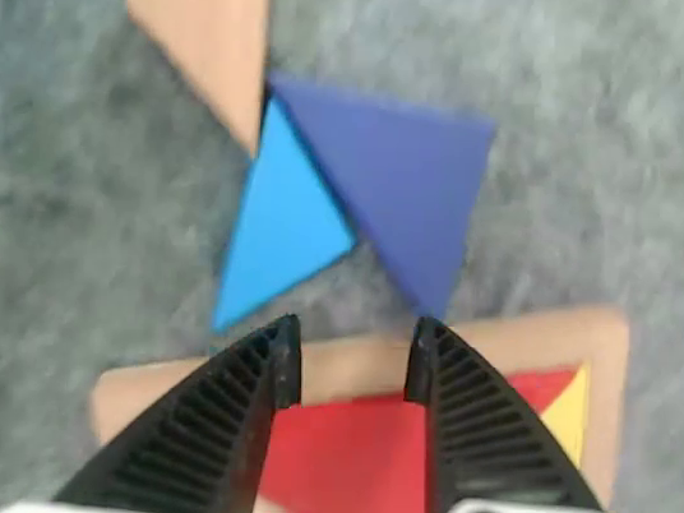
Which is the more faraway one, the surface at (280, 346) or the surface at (579, 462)?
=> The surface at (579, 462) lies farther out.
How far is the surface at (116, 318) from me, looking through this camera?
=> Looks like 12.4 centimetres.
Which is nearer in depth, the surface at (366, 35) or the surface at (396, 471)?
=> Closer: the surface at (366, 35)
What's the range from the camera to the surface at (562, 488)?
=> 8.0 centimetres or so.
Camera distance of the surface at (606, 160)?
=> Roughly 13.4 centimetres.
need distance the surface at (579, 462) to the surface at (366, 35)
=> Straight line: 11.5 centimetres.
